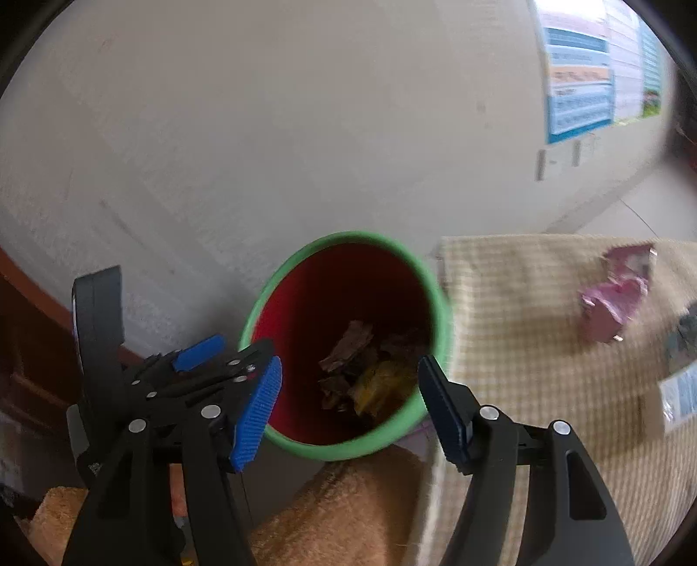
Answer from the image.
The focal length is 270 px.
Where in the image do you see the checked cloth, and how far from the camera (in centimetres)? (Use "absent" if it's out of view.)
(523, 331), 21.2 cm

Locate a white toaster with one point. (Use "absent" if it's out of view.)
absent

